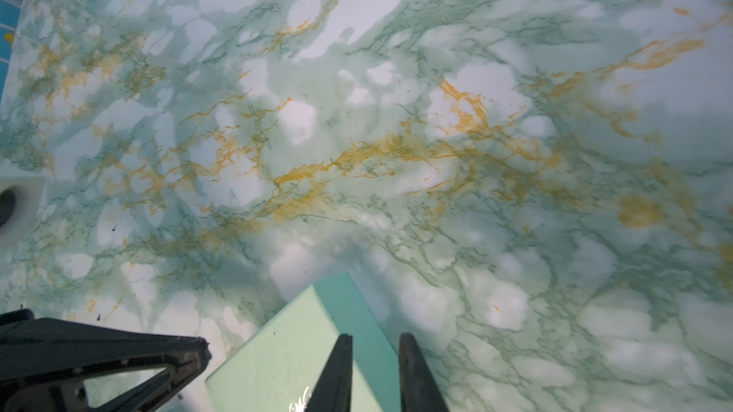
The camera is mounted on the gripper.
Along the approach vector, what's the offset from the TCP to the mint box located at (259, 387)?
approx. 2.0 cm
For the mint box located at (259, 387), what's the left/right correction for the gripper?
left 5.5 cm
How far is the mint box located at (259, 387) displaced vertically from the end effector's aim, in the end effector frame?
down 5.6 cm
